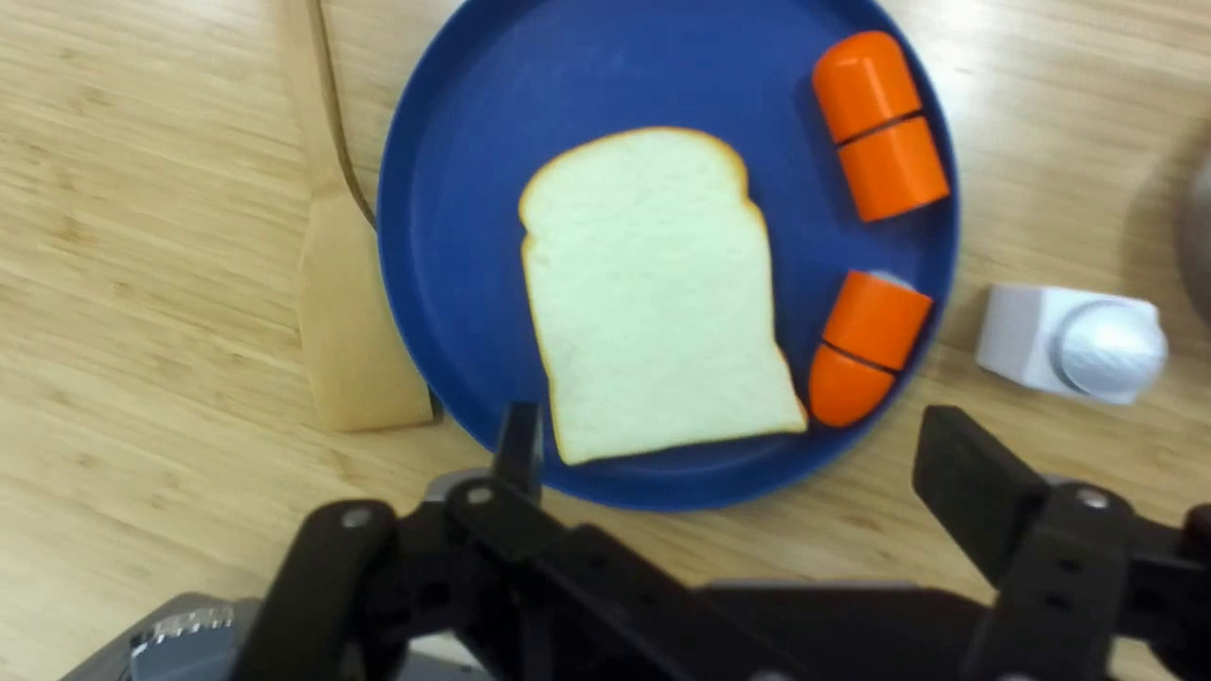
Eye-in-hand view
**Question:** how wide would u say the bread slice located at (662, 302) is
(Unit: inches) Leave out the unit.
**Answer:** 4.0

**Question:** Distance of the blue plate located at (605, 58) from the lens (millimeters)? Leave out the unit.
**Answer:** 297

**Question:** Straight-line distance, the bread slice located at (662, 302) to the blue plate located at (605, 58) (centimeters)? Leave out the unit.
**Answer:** 10.8

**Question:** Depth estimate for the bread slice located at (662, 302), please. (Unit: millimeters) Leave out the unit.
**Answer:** 288

